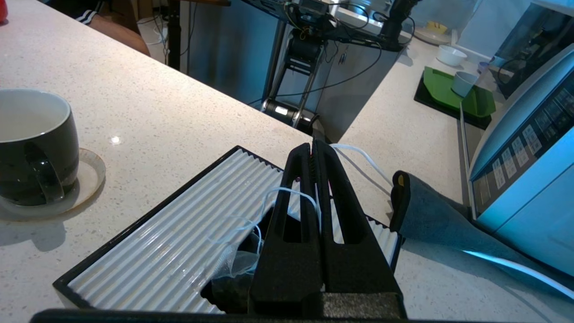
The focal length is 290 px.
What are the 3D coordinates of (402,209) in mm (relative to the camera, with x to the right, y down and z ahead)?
(147, 62, 369)

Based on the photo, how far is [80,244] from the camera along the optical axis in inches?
11.08

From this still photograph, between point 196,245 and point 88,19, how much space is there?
1.297 metres

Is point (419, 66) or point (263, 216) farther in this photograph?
point (419, 66)

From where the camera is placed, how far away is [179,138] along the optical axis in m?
0.433

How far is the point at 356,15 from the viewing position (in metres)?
1.246

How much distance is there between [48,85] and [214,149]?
11.54 inches

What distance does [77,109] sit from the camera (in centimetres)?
43.2

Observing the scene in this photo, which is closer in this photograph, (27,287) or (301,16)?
(27,287)

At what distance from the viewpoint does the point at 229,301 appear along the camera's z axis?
0.129 meters

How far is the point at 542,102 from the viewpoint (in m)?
0.394

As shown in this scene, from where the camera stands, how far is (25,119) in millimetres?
287

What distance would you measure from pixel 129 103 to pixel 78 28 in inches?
12.55

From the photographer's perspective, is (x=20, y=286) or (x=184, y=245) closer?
(x=184, y=245)

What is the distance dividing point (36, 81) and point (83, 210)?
0.957ft

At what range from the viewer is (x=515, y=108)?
1.379 feet

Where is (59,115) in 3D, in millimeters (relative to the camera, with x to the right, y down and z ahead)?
(-230, -46, 289)
